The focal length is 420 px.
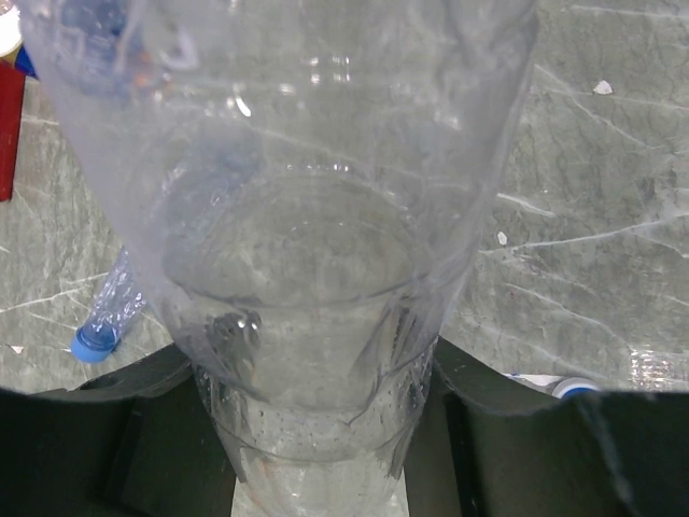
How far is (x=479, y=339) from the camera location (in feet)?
0.869

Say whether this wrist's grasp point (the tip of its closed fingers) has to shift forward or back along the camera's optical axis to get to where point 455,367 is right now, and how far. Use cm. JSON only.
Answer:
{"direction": "back", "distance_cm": 6.1}

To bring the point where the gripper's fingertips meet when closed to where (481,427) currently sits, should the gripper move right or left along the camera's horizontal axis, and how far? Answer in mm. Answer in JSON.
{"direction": "right", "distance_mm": 25}

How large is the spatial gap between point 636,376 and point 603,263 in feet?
0.213

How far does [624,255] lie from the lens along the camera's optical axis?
239 mm

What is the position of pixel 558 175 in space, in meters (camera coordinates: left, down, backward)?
(-0.132, -0.053, -0.256)

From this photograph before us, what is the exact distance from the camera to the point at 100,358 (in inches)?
14.51

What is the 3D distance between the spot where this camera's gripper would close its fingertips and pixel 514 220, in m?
0.167

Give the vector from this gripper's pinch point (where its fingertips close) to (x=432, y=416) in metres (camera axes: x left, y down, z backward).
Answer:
(-0.025, 0.016, 0.059)

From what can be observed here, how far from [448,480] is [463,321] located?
20.2 centimetres

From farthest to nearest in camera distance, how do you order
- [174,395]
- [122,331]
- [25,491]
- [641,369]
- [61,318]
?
[61,318], [122,331], [641,369], [174,395], [25,491]

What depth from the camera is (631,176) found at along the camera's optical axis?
24.1 cm

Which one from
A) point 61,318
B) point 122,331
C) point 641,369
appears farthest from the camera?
point 61,318

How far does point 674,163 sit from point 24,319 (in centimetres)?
57.3

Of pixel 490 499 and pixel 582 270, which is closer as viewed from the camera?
pixel 490 499

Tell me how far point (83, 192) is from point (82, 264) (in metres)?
0.073

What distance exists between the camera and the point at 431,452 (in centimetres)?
9.1

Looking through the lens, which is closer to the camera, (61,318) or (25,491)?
(25,491)

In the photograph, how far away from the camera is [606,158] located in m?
0.247

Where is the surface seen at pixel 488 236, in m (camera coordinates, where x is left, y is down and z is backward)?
(-0.093, -0.016, -0.269)

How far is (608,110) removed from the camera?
0.817ft

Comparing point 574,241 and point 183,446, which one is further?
point 574,241

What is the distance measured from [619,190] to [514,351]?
0.113 metres

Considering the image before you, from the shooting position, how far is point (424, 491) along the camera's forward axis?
3.89 inches

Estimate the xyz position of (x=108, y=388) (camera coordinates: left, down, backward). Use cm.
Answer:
(4.1, 2.2, -7.3)

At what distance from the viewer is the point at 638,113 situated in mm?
243

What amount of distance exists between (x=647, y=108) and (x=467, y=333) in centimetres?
16.8
